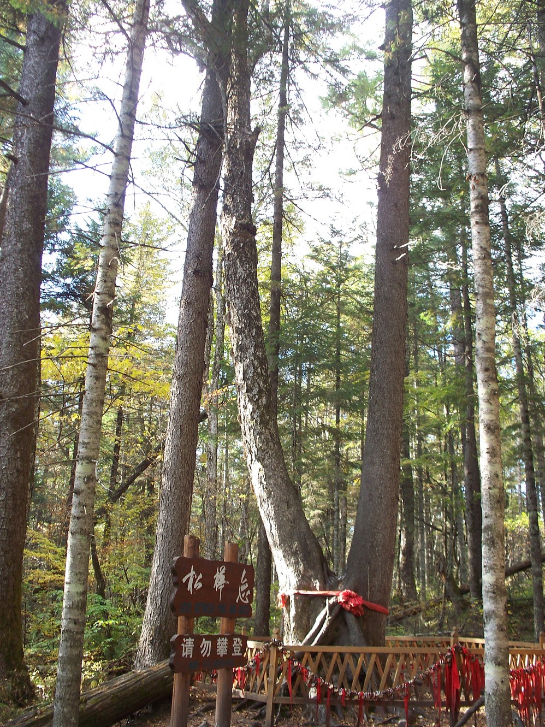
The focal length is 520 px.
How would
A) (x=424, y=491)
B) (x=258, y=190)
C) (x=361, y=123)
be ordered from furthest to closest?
(x=424, y=491)
(x=258, y=190)
(x=361, y=123)

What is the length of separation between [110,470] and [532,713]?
14.7 meters

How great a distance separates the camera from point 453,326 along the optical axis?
15.0 m

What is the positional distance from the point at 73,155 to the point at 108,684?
11.4 m

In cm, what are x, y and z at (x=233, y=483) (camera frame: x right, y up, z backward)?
(-147, -451, -1969)

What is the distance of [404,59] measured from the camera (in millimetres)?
9008

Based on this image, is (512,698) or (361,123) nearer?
(512,698)

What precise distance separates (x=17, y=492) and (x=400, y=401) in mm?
5399

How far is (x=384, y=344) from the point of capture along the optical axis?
7855mm

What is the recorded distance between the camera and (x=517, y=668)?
5953 mm

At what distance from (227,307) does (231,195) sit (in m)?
1.80

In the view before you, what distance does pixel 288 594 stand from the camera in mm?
6812

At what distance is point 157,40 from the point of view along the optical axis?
626cm

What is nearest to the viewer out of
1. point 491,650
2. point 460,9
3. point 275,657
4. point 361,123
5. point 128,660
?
point 491,650

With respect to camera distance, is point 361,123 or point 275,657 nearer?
point 275,657

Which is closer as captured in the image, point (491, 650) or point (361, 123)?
point (491, 650)

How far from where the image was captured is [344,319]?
17578 mm

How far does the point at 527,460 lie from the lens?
10.8 metres

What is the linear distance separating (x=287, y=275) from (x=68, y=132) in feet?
45.6

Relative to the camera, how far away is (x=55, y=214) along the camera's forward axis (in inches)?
539

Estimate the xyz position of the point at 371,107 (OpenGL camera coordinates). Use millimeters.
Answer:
(2555, 6587, -13469)

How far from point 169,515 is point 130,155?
507 cm

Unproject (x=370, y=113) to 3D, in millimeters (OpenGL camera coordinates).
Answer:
(1887, 4805, -10062)
